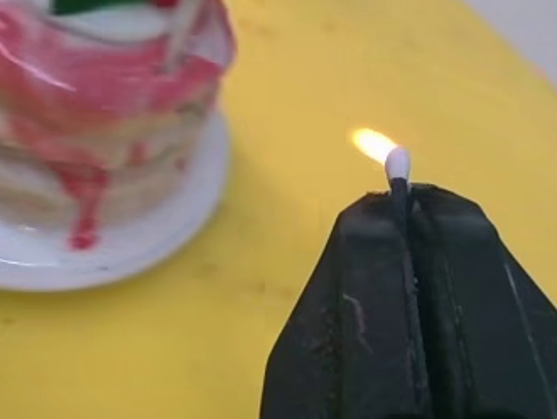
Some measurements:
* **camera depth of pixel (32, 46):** 0.156 meters.
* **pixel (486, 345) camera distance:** 0.066 meters.
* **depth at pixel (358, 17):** 0.337 meters.
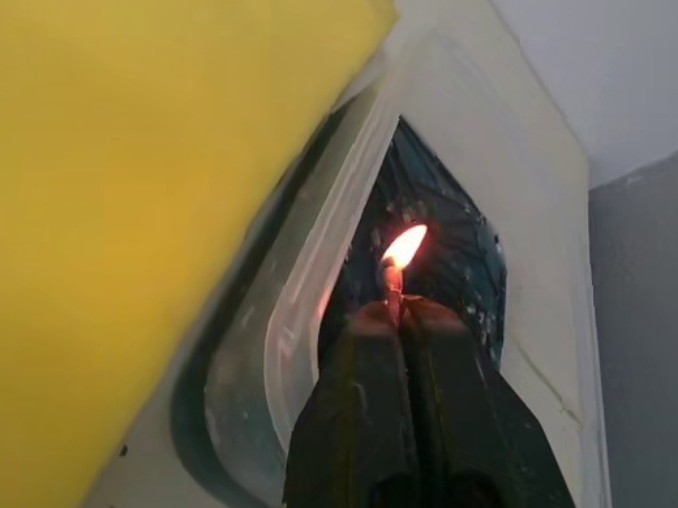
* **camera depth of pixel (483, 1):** 0.502 meters.
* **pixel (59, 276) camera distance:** 0.106 meters.
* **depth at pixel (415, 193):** 0.231 meters.
